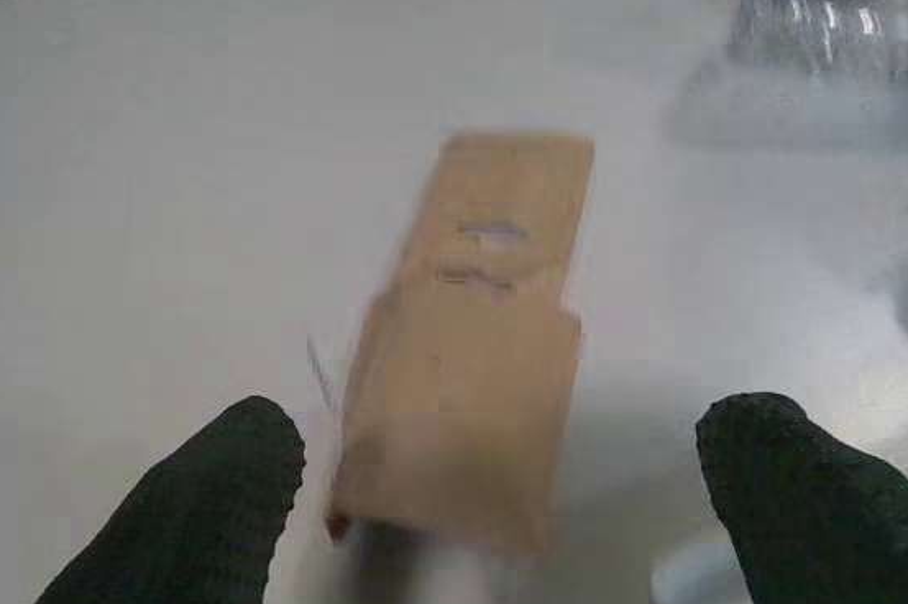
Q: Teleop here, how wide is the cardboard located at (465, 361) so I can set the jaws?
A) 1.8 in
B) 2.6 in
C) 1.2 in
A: B)
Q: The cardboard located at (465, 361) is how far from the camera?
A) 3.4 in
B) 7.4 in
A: B)
